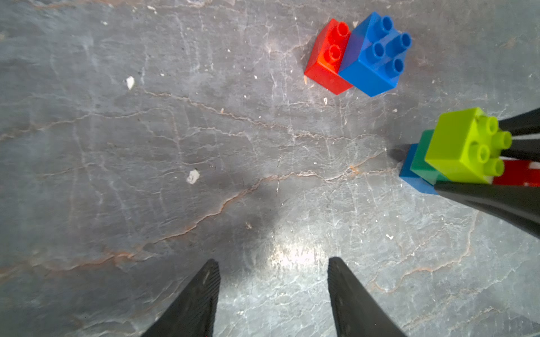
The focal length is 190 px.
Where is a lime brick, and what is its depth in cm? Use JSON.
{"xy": [469, 141], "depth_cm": 11.1}
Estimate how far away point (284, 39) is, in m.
0.134
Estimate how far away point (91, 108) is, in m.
0.100
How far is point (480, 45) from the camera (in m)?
0.206
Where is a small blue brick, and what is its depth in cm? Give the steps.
Location: (372, 67)
Edges: (347, 45), (404, 64)
Apparent span = √((404 - 347)² + (64 - 45)²) = 60 px
Physical span ≈ 3.5 cm
Depth = focal length · physical span / apparent span = 190 · 3.5 / 60 = 11.1 cm
